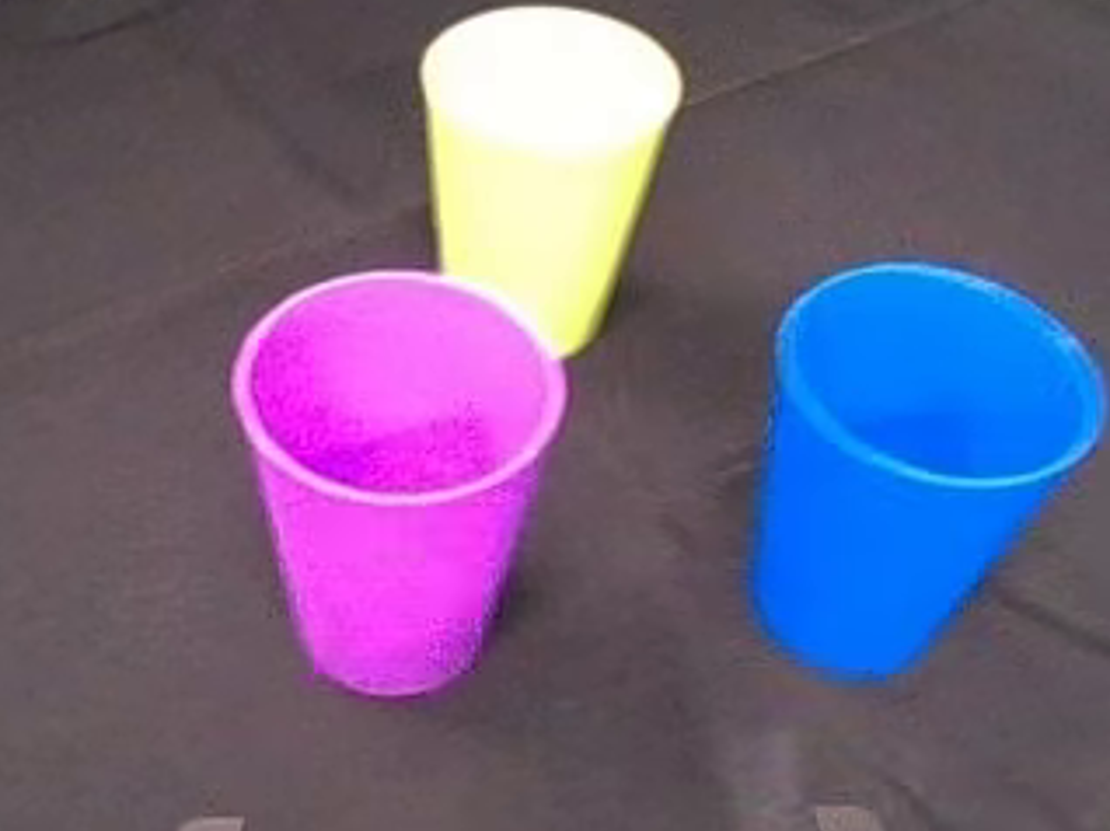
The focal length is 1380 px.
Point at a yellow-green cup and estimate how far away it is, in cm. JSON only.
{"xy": [553, 99], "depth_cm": 36.1}
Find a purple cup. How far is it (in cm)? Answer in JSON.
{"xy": [399, 403], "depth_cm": 31.4}
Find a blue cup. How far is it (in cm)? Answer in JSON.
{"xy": [940, 403], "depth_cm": 31.7}
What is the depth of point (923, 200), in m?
0.457
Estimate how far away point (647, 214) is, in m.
0.443
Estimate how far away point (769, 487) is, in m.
0.304
